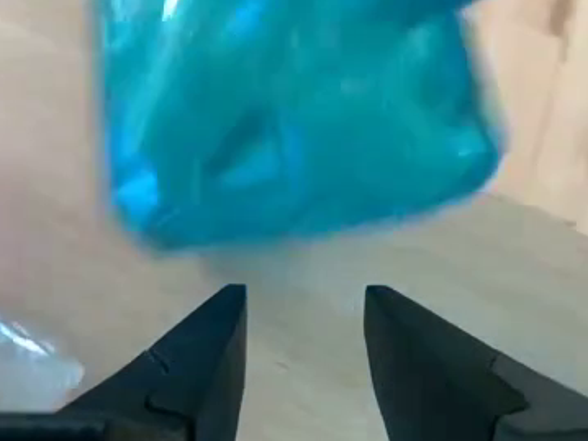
Q: Could you check which is nearer to the camera, the surface at (131, 240) or the surface at (554, 64)?
A: the surface at (131, 240)
Q: how far away is the surface at (107, 331) from the camera in this shot
A: 15.9 cm
Q: Please give distance of the surface at (107, 331) from the surface at (426, 359).
A: 11.2 cm
Q: The surface at (131, 240) is how far from the surface at (510, 58)?
A: 30.3 cm
